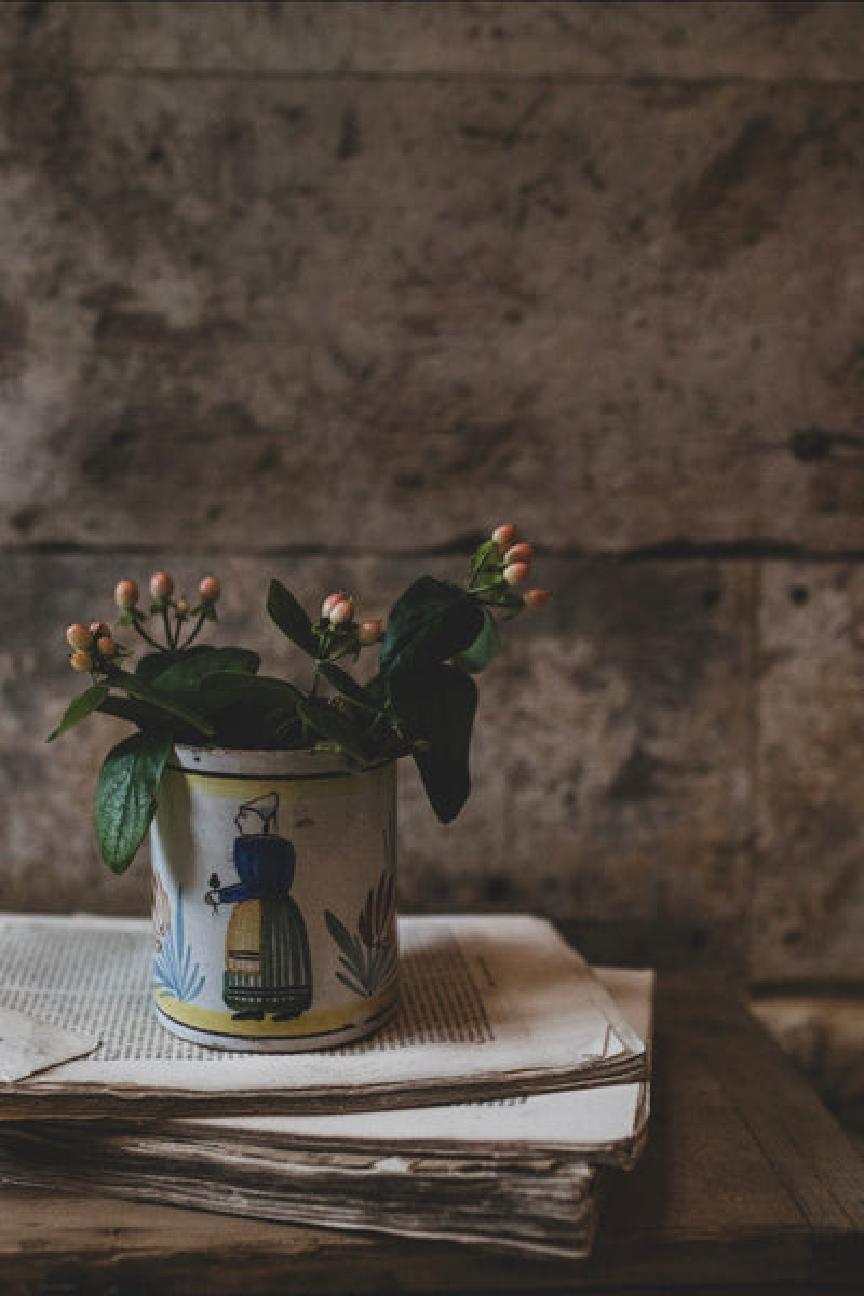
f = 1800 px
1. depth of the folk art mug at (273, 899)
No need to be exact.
Roughly 570 mm from the viewpoint.
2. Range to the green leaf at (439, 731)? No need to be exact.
I'd say 579 mm.
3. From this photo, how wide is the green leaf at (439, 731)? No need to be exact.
About 21 mm, judging by the image.
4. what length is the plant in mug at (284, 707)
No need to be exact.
I'd guess 164 mm.
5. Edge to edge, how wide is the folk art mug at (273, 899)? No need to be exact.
Roughly 77 mm.
